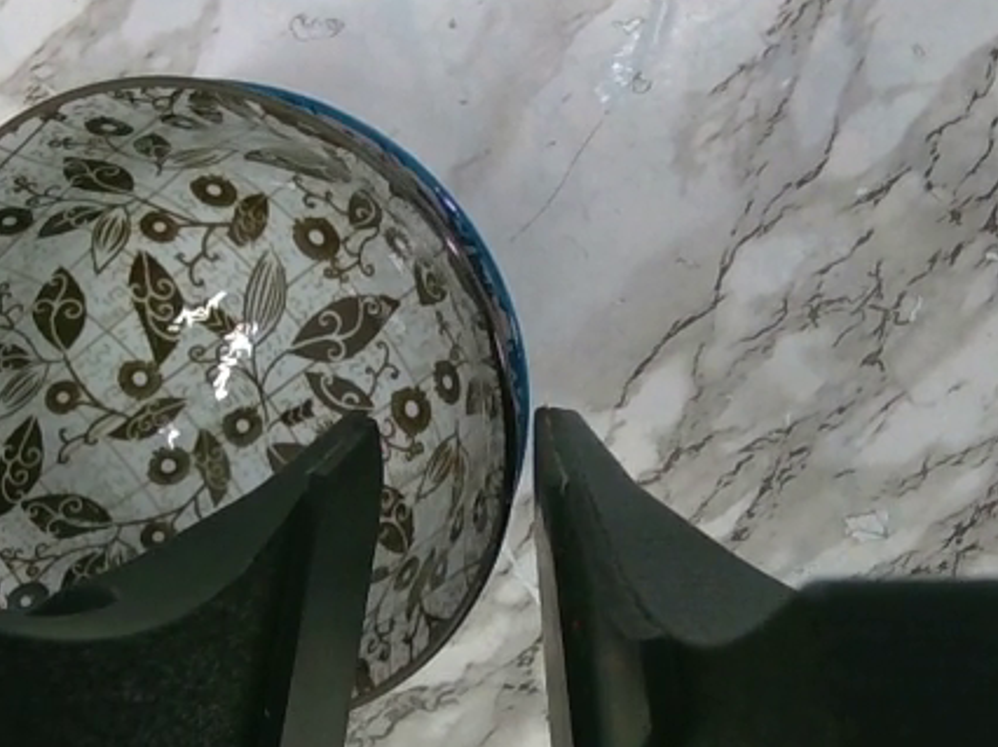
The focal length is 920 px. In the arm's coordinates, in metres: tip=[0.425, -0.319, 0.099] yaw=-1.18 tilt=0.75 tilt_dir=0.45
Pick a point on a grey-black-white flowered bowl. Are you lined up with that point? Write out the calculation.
Grey-black-white flowered bowl: at (172, 272)
Where the gripper would land if it went straight down: (468, 395)
Offset right in the picture ≈ -0.064 m
Offset up in the picture ≈ 0.022 m
Picture right, in the arm's axes = (cos(yaw), sin(yaw)) = (cos(-1.18), sin(-1.18)) = (0.381, -0.925)
Picture up, in the arm's axes = (-sin(yaw), cos(yaw)) = (0.925, 0.381)
Move = offset right × picture right + offset up × picture up = -0.064 × (0.381, -0.925) + 0.022 × (0.925, 0.381) = (-0.004, 0.068) m
Goal = tip + move = (0.425, -0.319) + (-0.004, 0.068) = (0.421, -0.251) m
Length of the move = √((-0.004)² + 0.068²) = 0.068 m
Lined up (within 0.02 m)? 0.068 ≥ 0.02, so no
